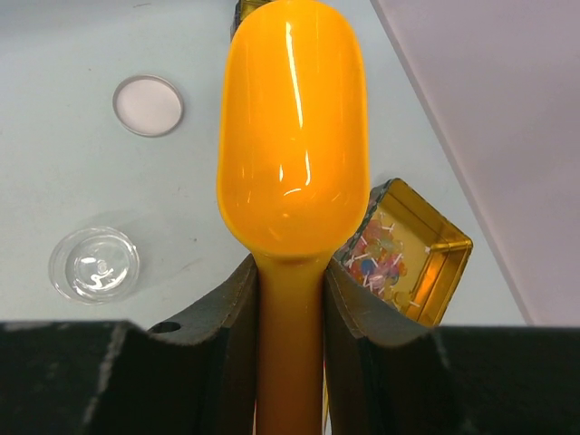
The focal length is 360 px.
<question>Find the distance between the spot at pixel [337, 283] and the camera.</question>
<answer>About 10.7 centimetres from the camera.</answer>
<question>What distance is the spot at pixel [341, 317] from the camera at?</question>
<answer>8.2 centimetres, roughly.</answer>
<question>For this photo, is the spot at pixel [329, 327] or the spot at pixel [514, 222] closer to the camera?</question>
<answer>The closer one is the spot at pixel [329, 327].</answer>
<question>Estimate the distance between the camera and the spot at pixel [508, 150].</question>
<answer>Depth: 55.9 centimetres.</answer>
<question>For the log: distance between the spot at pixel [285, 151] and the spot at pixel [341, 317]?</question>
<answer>6.2 centimetres or so.</answer>
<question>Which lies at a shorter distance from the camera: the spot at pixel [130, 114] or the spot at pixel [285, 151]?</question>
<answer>The spot at pixel [285, 151] is closest.</answer>
